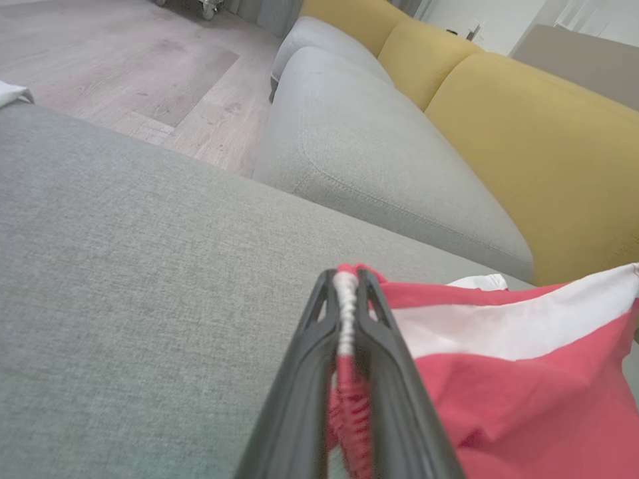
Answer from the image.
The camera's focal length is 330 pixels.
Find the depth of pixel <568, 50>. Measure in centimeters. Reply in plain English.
Along the camera's viewing axis, pixel <568, 50> is 121.3 cm out.
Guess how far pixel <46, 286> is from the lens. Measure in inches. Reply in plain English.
Relative to the camera, pixel <46, 286> sits at a depth of 5.7 in.
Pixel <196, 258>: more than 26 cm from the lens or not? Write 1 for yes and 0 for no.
0
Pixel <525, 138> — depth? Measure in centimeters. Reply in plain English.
Pixel <525, 138> has a depth from the camera of 85.1 cm.
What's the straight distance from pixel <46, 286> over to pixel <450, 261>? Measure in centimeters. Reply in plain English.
The vector from pixel <46, 286> to pixel <450, 261> has a length of 34.6 cm.
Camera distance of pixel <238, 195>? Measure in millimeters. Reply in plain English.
Pixel <238, 195> is at a depth of 279 mm.
